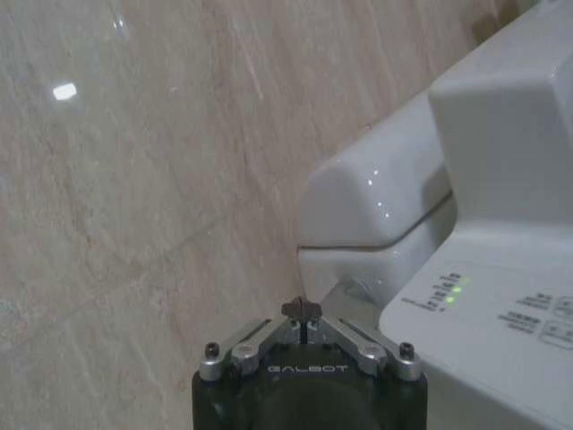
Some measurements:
1. Which is more close to camera, the point at (283, 350) or the point at (101, 154)? Reply in plain English.
Looking at the point at (283, 350) and the point at (101, 154), the camera sits closer to the point at (283, 350).
2. Which is more close to camera, the control panel at (452, 295) or the point at (337, 165)? Reply in plain English.
Looking at the control panel at (452, 295) and the point at (337, 165), the camera sits closer to the control panel at (452, 295).
3. Which is more close to camera, the point at (456, 298) or the point at (58, 265)? Reply in plain English.
Looking at the point at (456, 298) and the point at (58, 265), the camera sits closer to the point at (456, 298).
4. Which is more close to camera, the point at (138, 169) or the point at (61, 269)? Reply in plain English.
Looking at the point at (138, 169) and the point at (61, 269), the camera sits closer to the point at (61, 269).
